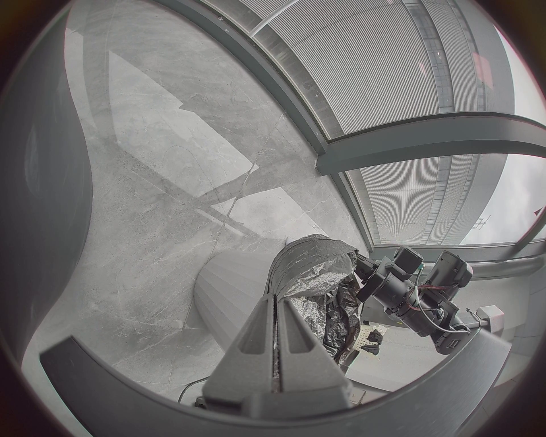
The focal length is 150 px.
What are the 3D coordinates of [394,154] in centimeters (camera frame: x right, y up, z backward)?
(43.1, 23.3, -40.3)

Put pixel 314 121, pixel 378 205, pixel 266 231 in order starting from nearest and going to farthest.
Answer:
pixel 266 231 < pixel 314 121 < pixel 378 205

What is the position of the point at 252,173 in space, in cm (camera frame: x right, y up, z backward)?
(-5.3, 12.1, -37.8)

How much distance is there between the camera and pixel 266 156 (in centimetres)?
41.4

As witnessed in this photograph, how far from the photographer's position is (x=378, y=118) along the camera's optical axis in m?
0.434

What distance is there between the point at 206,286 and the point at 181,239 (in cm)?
9.9

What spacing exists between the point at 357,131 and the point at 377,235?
1.090 metres

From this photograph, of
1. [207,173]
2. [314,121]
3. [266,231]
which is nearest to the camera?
[207,173]

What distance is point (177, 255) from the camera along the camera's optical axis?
0.790ft

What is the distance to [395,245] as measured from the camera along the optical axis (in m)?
1.251

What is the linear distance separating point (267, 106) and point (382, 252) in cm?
167.2

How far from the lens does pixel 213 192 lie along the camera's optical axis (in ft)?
0.984

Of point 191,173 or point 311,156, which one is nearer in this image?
point 191,173

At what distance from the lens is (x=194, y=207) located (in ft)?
0.887

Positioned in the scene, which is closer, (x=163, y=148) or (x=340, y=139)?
(x=163, y=148)

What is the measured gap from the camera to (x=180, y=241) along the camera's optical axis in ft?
0.811

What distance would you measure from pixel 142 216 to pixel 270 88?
0.559m

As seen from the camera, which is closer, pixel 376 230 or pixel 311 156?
pixel 311 156

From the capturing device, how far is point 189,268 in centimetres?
25.4

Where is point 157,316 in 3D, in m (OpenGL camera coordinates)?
(-0.214, -0.179, -0.197)

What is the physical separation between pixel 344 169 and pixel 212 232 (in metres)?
0.563

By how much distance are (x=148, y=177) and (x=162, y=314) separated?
0.253 m

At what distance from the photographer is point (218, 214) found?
1.008 feet
